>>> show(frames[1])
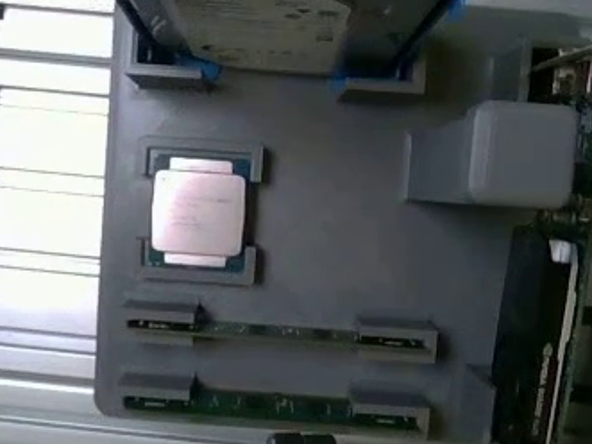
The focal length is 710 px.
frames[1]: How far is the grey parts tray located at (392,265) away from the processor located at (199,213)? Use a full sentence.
Measured in 3D, the distance from the grey parts tray located at (392,265) to the processor located at (199,213) is 9.5 cm.
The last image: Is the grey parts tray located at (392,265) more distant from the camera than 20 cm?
Yes.
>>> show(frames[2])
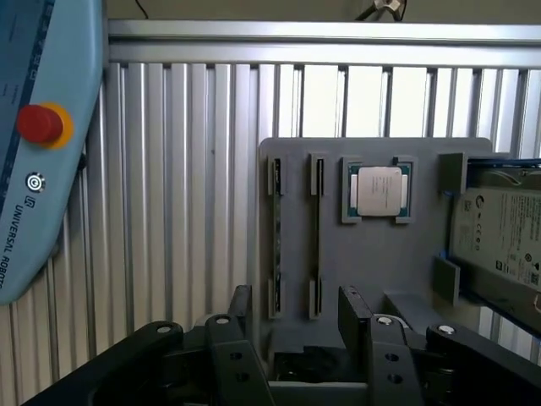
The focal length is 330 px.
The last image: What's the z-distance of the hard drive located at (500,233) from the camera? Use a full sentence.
The distance between the lens and the hard drive located at (500,233) is 23.2 cm.
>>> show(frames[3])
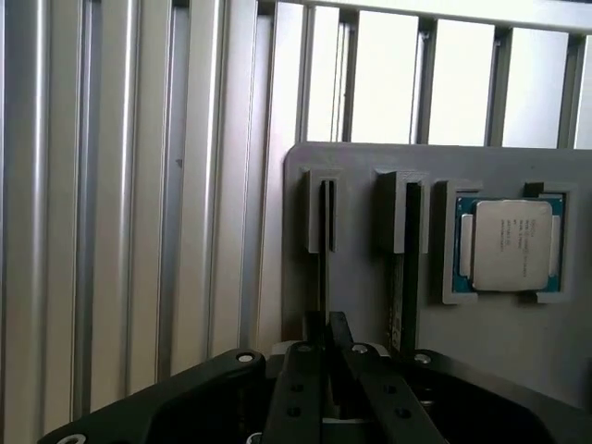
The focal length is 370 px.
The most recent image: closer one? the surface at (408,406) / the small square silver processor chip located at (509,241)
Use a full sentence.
Between the surface at (408,406) and the small square silver processor chip located at (509,241), the lens is nearest to the surface at (408,406).
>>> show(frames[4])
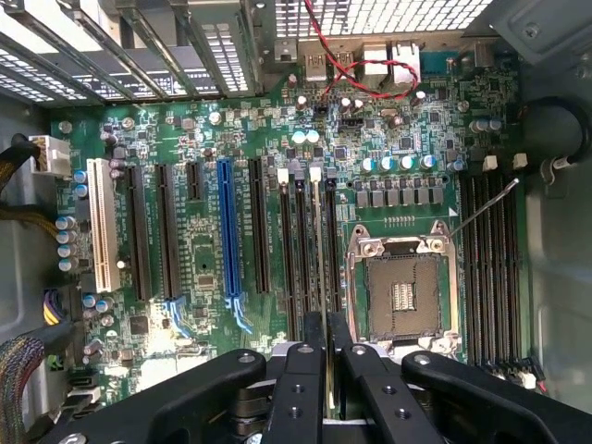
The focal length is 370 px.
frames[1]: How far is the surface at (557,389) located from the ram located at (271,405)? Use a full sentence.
Taking depth into account, the surface at (557,389) and the ram located at (271,405) are 12.8 cm apart.
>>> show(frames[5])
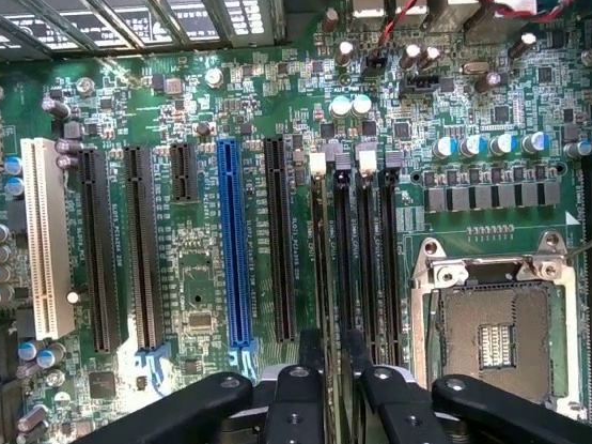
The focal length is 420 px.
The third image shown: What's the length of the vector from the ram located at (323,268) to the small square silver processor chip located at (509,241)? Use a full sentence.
The real-world distance between the ram located at (323,268) and the small square silver processor chip located at (509,241) is approximately 8.7 cm.
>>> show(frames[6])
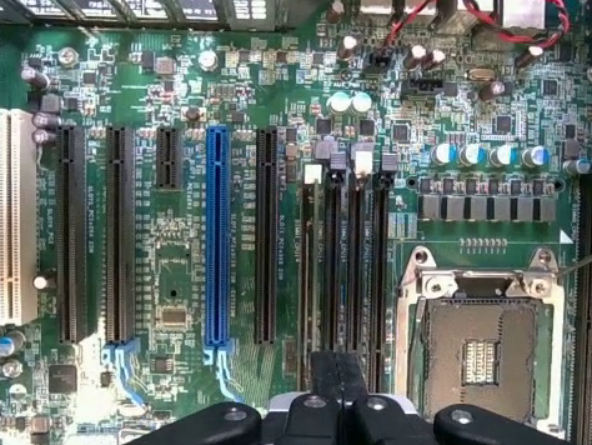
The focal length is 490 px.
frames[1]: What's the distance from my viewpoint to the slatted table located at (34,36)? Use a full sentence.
The camera depth at the slatted table located at (34,36) is 33.9 cm.
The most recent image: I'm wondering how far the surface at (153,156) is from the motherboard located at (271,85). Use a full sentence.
The segment joining the motherboard located at (271,85) and the surface at (153,156) has a length of 5.9 cm.
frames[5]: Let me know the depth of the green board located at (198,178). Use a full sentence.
Relative to the camera, the green board located at (198,178) sits at a depth of 19.2 cm.
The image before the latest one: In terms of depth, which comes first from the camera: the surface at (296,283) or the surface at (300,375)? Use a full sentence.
Of the two, the surface at (296,283) and the surface at (300,375), the one nearest the camera is the surface at (300,375).
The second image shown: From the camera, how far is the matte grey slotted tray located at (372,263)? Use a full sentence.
The matte grey slotted tray located at (372,263) lies at roughly 30.8 cm from the camera.
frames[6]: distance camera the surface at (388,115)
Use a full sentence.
The range from the camera to the surface at (388,115) is 21.4 cm.
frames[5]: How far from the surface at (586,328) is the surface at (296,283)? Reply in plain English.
Straight-line distance, the surface at (296,283) to the surface at (586,328): 13.7 cm.
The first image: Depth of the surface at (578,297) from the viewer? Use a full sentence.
The depth of the surface at (578,297) is 26.8 cm.
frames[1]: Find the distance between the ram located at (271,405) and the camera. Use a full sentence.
The ram located at (271,405) has a depth from the camera of 33.1 cm.
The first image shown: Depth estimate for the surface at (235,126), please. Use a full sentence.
The surface at (235,126) has a depth from the camera of 33.4 cm.
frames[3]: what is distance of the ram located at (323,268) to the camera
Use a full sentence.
The ram located at (323,268) sits 15.8 cm from the camera.
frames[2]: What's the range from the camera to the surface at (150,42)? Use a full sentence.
The image puts the surface at (150,42) at a depth of 30.4 cm.
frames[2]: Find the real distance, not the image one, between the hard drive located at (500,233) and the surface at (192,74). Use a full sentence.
The straight-line distance between the hard drive located at (500,233) and the surface at (192,74) is 28.2 cm.
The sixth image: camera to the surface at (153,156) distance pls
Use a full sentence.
By my estimate, the surface at (153,156) is 21.0 cm from the camera.
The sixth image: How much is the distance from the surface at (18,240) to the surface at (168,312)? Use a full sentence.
The distance separating the surface at (18,240) and the surface at (168,312) is roughly 6.6 cm.
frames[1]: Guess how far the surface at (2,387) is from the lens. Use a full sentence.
The surface at (2,387) sits 34.4 cm from the camera.
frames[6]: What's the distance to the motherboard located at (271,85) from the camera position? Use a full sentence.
Relative to the camera, the motherboard located at (271,85) sits at a depth of 21.2 cm.
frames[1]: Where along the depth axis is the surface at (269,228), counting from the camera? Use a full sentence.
The range from the camera to the surface at (269,228) is 33.6 cm.
